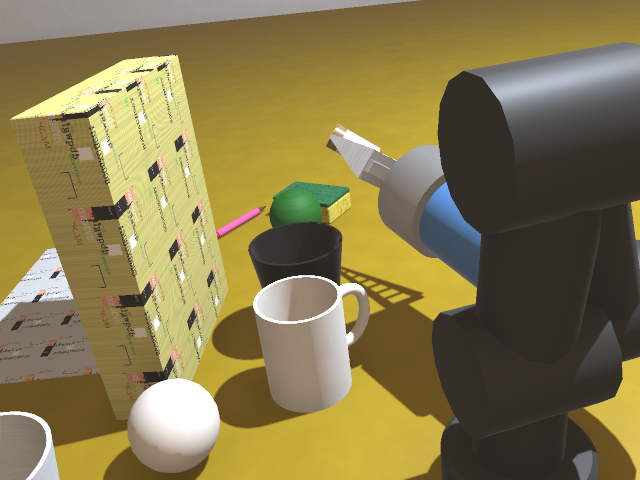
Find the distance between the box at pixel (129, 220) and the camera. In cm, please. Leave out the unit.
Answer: 43.6
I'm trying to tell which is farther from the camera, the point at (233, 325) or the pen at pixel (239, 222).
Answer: pen at pixel (239, 222)
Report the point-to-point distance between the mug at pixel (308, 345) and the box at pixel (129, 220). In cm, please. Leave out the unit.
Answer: 16.2
